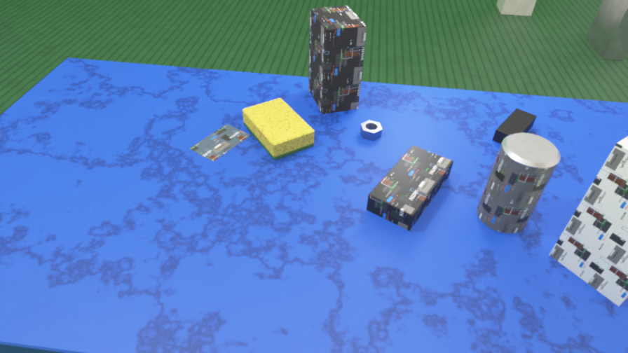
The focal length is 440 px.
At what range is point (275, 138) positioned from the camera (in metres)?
0.67

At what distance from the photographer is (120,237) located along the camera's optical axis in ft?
1.84

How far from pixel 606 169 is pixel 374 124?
13.95 inches

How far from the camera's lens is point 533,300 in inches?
19.92

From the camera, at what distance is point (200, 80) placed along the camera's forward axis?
2.827 ft

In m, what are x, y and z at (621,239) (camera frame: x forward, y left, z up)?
(0.469, -0.329, -0.067)

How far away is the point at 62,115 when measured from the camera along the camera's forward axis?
0.76m

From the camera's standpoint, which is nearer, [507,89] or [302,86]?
[302,86]

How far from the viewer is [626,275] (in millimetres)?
479

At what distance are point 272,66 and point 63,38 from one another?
118.4cm

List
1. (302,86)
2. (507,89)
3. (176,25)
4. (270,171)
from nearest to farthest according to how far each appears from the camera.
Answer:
1. (270,171)
2. (302,86)
3. (507,89)
4. (176,25)

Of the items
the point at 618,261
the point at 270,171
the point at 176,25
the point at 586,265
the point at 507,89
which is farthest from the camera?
the point at 176,25

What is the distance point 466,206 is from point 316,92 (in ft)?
1.10

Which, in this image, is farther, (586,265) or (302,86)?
(302,86)

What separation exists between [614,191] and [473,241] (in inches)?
6.66

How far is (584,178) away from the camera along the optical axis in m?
0.67

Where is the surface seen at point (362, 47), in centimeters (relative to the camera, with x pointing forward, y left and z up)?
(71.6, -7.9, 21.1)

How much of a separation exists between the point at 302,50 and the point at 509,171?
1.95 metres

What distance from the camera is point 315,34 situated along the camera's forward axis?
0.74 m

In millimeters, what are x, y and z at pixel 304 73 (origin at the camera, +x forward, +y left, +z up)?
(2146, 46, 502)

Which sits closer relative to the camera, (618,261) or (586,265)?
(618,261)

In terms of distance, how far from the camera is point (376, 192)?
23.20 inches

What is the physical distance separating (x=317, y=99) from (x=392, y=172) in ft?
0.81
